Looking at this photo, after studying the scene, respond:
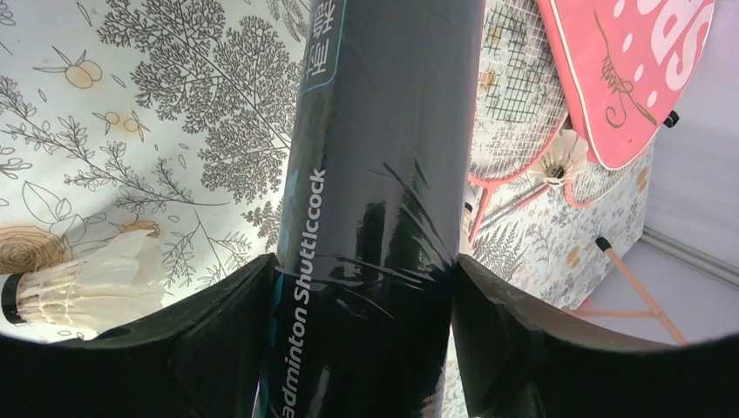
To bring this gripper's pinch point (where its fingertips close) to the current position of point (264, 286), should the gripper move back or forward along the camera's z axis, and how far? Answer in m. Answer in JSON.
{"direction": "back", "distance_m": 0.022}

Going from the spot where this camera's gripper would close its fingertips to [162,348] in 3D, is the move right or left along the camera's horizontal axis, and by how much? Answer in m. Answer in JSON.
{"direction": "left", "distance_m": 0.036}

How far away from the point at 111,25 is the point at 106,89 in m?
0.031

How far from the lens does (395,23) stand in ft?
0.361

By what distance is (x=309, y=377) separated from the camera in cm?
10.8

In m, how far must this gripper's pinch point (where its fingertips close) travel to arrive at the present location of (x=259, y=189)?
0.142

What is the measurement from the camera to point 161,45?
0.635 feet

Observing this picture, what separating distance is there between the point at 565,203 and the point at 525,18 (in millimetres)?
318

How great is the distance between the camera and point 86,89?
0.605 feet

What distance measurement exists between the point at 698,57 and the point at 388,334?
2.115 ft

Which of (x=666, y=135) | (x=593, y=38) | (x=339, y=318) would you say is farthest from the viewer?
(x=666, y=135)

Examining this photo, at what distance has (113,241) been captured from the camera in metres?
0.213

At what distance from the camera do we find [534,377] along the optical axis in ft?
0.251

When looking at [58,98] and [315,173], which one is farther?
[58,98]

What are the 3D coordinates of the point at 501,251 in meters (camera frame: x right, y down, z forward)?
(0.177, 0.052, 0.510)

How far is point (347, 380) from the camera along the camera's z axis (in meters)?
0.106

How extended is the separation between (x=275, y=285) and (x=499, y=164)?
34.2cm

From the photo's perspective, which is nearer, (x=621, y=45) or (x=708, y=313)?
(x=621, y=45)

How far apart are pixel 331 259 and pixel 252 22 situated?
0.170 m

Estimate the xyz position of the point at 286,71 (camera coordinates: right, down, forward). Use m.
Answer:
(-0.054, -0.090, 0.236)

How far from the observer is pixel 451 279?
124mm

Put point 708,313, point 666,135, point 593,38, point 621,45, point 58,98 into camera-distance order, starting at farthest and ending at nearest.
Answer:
point 708,313 → point 666,135 → point 621,45 → point 593,38 → point 58,98

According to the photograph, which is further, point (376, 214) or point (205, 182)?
point (205, 182)

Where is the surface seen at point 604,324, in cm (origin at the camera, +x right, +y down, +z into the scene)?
(51.7, 24.7, 82.3)

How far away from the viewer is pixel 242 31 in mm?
212

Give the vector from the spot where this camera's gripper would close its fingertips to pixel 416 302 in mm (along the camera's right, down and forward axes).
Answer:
(16, 8, -37)

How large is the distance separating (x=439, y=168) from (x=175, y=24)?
0.168 meters
